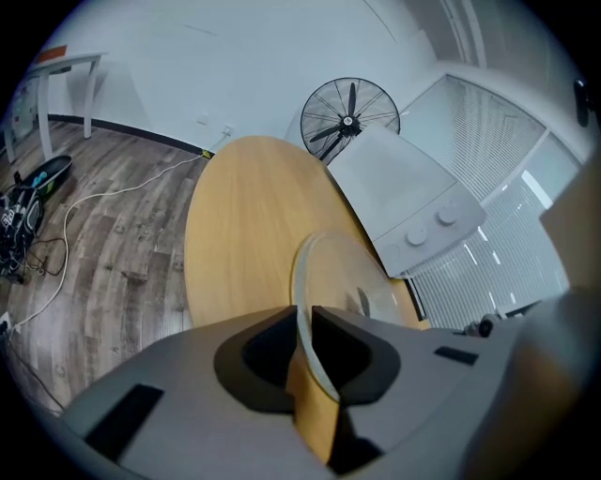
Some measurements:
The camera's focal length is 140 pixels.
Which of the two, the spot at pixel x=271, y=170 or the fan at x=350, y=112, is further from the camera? The more distant is the fan at x=350, y=112.
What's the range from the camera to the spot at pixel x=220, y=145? The camera is 111.9 cm from the spot at pixel x=220, y=145.
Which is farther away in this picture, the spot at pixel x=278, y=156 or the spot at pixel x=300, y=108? That would be the spot at pixel x=300, y=108.
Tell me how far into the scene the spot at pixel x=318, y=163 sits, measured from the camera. It's 54.6 cm away.
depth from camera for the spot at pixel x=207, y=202 It's roughly 11.1 cm from the lens.
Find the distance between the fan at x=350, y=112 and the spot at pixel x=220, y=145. approx 119.7 cm
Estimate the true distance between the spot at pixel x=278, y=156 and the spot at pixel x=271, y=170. Close to 9.4 cm.
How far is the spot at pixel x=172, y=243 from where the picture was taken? Roughly 62.4 cm.
